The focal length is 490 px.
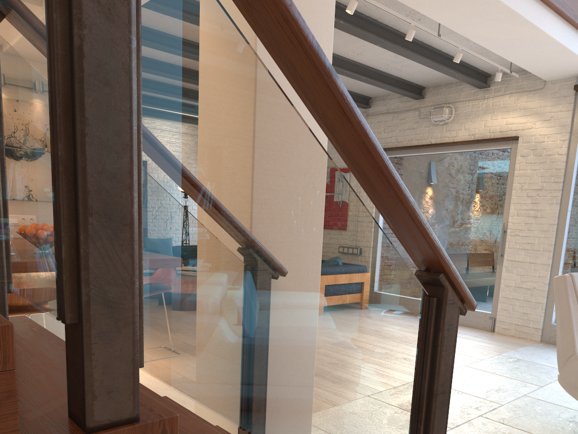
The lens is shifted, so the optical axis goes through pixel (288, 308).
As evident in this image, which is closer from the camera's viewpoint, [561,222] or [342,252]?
[342,252]

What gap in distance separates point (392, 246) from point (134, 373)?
743 millimetres

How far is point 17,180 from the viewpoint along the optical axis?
682mm

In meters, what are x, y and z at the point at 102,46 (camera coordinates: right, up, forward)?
(-0.26, 0.37, 0.69)

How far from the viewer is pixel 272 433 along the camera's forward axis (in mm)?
1091

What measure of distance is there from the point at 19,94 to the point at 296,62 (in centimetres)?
53

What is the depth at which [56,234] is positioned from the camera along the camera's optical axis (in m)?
0.73

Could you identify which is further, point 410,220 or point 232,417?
point 410,220

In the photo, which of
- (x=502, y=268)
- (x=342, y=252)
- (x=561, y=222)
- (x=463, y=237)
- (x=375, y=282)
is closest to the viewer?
(x=342, y=252)

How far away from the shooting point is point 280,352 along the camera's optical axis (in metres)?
1.07

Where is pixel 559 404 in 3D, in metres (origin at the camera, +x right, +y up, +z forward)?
(2.01, -0.71, 3.65)

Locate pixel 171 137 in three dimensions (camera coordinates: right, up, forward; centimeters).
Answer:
(-20, 29, 82)

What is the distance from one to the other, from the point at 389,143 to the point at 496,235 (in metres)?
2.05

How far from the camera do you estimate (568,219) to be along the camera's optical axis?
5.40 metres

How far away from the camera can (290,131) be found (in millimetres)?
985

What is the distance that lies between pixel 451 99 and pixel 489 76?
53 centimetres

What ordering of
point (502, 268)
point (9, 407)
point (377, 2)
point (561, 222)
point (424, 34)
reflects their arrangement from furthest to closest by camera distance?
1. point (502, 268)
2. point (561, 222)
3. point (424, 34)
4. point (377, 2)
5. point (9, 407)

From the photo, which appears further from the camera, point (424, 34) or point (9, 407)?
point (424, 34)

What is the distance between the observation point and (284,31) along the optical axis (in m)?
0.92

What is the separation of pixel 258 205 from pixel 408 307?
1.94ft

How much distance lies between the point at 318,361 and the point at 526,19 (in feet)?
13.0

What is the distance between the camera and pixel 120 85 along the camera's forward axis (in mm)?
716

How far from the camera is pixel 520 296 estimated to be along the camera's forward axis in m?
5.77
